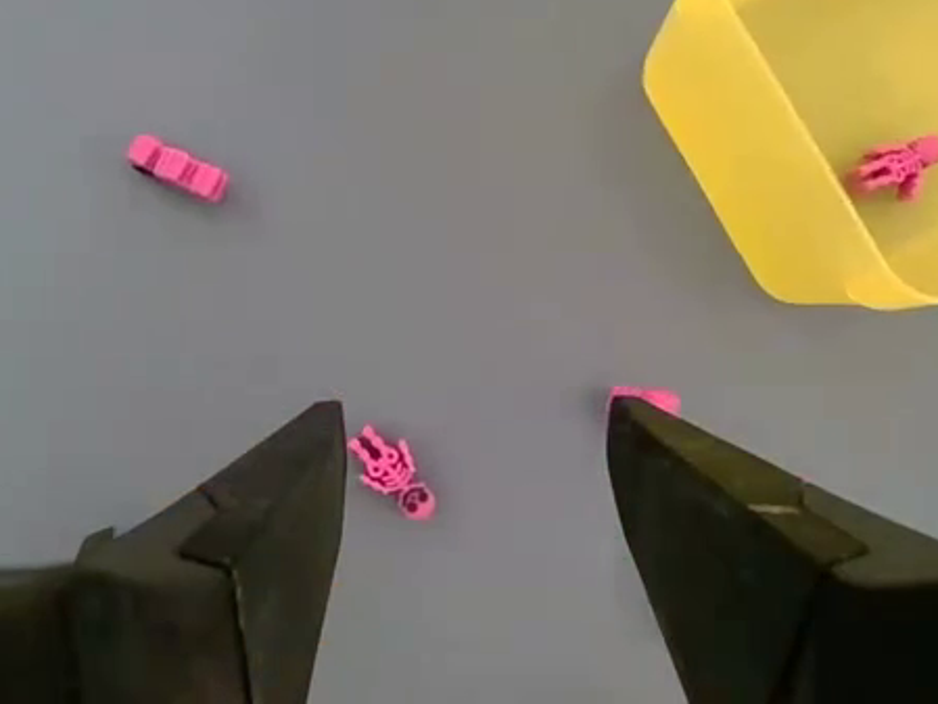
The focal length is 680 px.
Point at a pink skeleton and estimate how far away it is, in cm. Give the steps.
Position in the image: (895, 163)
Edges: (899, 145), (899, 197)
Apparent span = 197 − 145 = 52 px
Physical span ≈ 1.9 cm
Distance from the camera = focal length × physical span ÷ apparent span = 680 × 1.9 ÷ 52 = 24.8 cm
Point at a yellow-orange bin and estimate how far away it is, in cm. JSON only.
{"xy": [834, 53], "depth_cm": 25.7}
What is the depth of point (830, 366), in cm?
24.6
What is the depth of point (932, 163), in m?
0.25
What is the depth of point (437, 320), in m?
0.24
